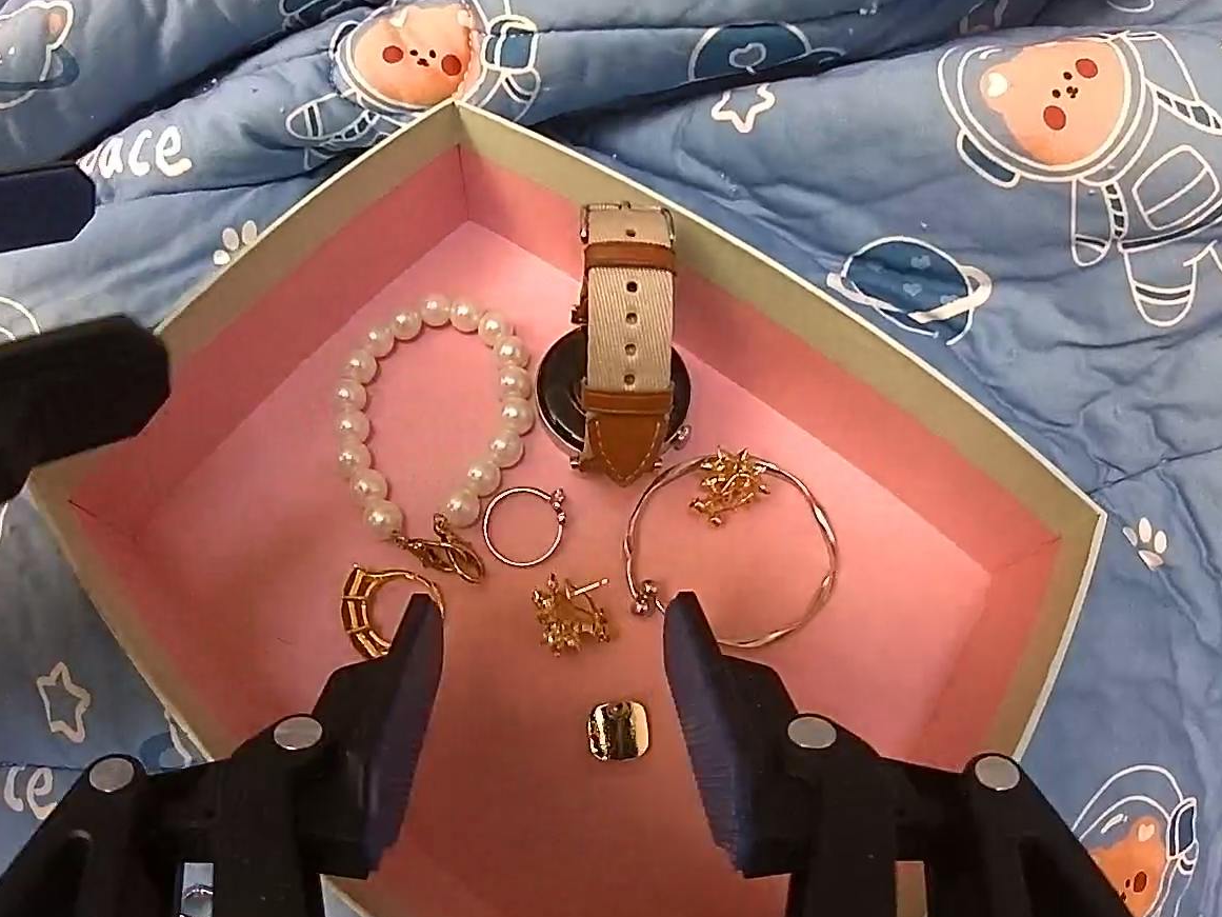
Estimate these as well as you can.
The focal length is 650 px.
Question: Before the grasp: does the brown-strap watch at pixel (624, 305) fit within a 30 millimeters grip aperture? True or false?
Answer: true

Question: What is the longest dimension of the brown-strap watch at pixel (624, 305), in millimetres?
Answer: about 57 millimeters

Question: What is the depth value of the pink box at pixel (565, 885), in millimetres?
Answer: about 121 millimeters

